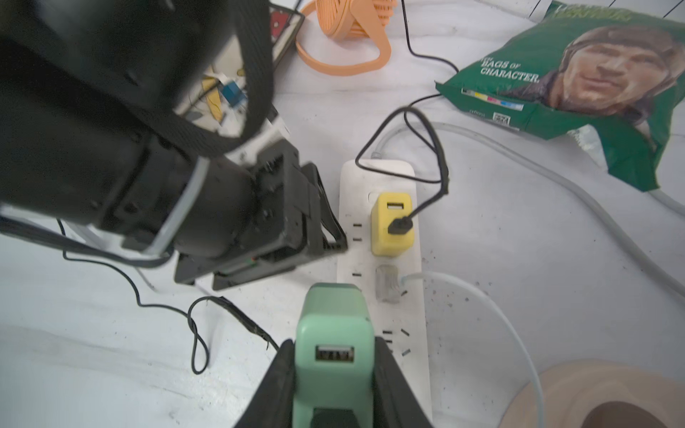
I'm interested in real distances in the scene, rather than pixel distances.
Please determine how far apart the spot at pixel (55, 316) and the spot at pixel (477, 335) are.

around 0.403m

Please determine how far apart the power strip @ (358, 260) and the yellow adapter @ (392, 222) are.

around 0.063m

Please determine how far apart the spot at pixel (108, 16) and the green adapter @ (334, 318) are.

around 0.100m

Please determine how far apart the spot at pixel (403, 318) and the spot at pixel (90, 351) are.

around 0.291m

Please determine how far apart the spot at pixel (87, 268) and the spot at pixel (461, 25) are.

around 0.542m

